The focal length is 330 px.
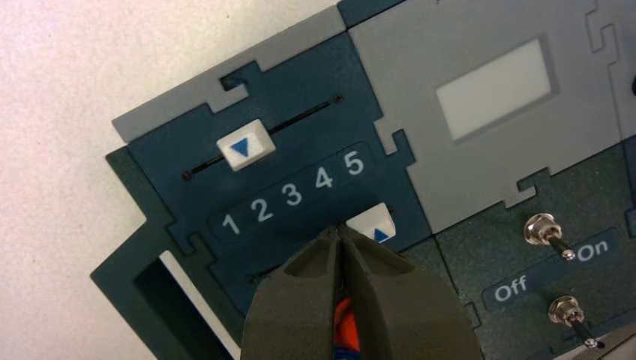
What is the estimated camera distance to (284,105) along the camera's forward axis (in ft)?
0.433

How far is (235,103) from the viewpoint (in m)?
0.130

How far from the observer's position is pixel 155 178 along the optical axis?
0.134 m

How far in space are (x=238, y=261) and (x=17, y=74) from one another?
0.185 metres

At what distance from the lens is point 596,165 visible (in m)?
0.154

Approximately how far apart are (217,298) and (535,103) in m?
0.170

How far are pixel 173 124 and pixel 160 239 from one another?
0.167 ft

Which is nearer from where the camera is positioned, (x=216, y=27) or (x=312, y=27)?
(x=312, y=27)

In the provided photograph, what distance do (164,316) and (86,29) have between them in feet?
0.570

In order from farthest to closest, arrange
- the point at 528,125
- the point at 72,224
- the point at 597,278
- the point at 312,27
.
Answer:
1. the point at 72,224
2. the point at 597,278
3. the point at 528,125
4. the point at 312,27

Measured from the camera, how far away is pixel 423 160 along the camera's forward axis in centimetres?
14.5

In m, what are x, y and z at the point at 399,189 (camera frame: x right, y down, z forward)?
(0.037, 0.003, 0.147)

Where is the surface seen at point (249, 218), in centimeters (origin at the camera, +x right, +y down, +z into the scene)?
(-3.0, 1.6, 14.3)

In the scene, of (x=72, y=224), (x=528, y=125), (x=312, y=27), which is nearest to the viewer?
(x=312, y=27)

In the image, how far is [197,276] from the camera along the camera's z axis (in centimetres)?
14.8

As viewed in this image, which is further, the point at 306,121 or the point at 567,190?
the point at 567,190

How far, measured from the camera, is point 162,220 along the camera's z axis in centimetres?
13.9

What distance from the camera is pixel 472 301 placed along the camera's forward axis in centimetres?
16.8

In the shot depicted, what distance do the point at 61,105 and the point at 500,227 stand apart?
0.264 m

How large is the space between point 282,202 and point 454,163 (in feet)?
0.261

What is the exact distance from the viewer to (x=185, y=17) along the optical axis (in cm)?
19.7

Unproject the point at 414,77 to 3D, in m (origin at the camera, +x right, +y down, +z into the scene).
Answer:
(0.040, -0.044, 0.135)

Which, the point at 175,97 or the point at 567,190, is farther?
the point at 567,190
